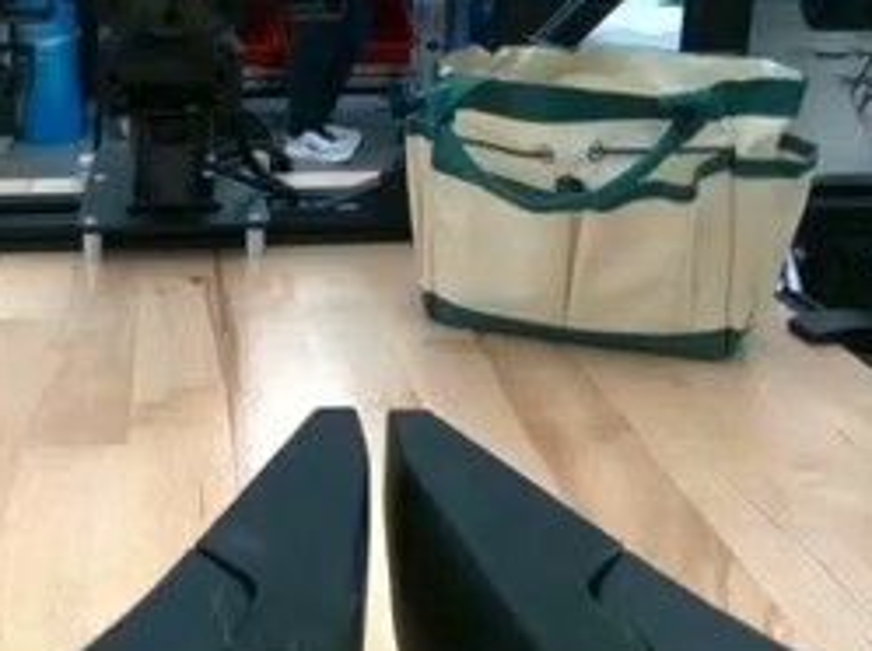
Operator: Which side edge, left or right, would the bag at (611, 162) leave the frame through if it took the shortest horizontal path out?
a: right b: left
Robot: a
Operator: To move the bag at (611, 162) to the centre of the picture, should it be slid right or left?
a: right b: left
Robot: b
